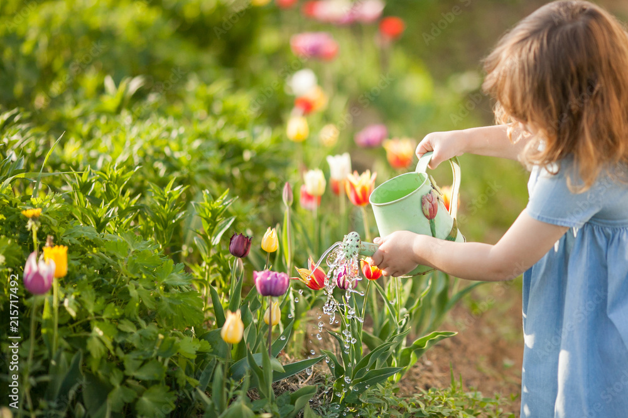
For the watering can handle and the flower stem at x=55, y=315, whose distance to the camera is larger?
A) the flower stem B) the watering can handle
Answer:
B)
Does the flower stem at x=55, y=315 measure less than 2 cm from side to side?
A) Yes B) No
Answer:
A)
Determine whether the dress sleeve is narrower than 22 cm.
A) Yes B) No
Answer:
A)
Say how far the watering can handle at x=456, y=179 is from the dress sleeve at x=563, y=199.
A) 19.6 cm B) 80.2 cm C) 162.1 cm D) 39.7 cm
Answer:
A)
